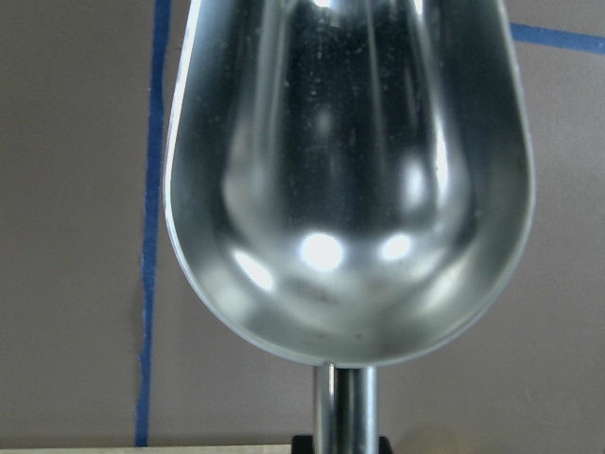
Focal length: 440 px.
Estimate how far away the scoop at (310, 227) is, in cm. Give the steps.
Actual size: about 12.5 cm
Endpoints: (168, 227), (528, 227)
Apparent size = 528 - 168 = 360 px
Distance = focal length * actual size / apparent size = 440 * 12.5 / 360 = 15.3 cm
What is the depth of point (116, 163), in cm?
28.9
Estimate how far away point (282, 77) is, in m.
0.164
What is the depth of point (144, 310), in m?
0.319
